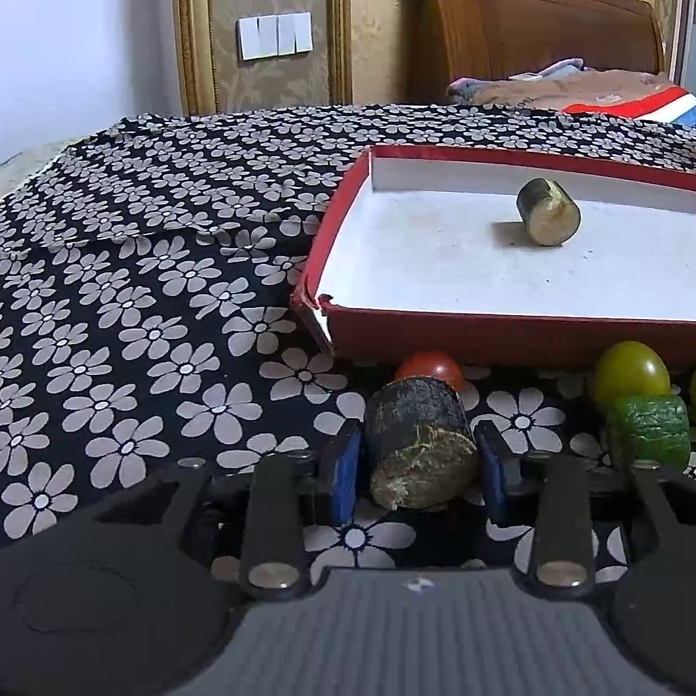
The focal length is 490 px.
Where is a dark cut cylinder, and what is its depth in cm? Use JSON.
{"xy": [421, 455], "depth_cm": 12.8}
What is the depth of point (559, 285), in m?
0.270
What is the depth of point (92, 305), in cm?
24.7
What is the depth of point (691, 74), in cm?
290.3
